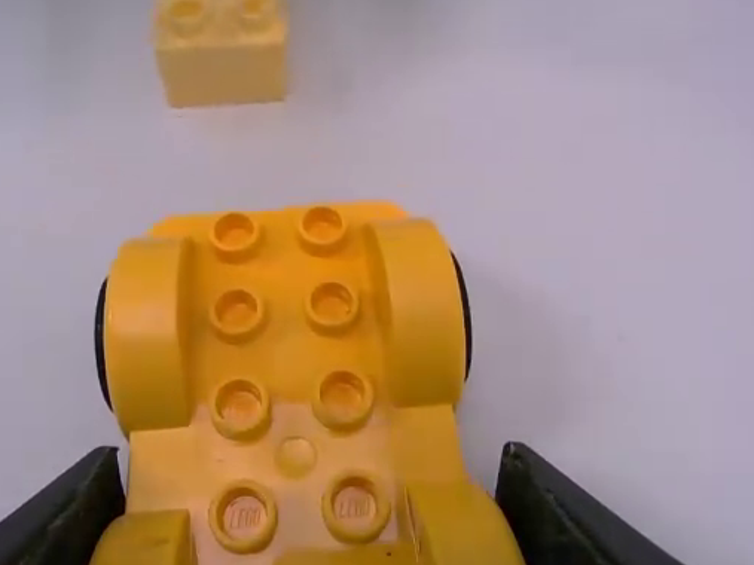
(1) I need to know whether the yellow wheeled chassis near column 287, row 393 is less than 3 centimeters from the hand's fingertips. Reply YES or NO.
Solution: YES
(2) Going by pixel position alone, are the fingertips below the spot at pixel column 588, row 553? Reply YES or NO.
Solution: NO
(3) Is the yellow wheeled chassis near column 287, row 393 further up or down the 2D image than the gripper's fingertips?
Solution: up
